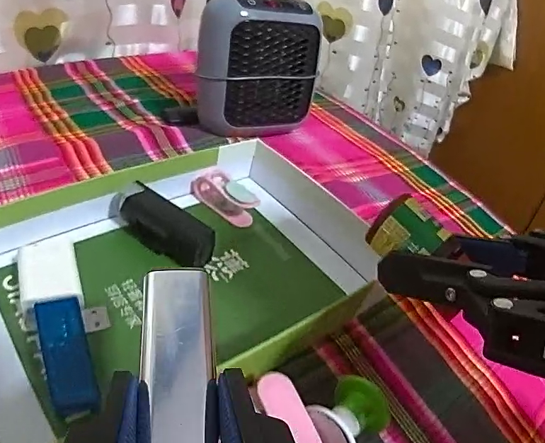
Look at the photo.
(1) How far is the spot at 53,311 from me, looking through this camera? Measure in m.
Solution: 0.173
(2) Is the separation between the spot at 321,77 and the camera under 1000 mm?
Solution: Yes
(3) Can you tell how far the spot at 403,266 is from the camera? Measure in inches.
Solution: 7.0
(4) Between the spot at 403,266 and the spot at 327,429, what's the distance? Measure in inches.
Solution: 2.9
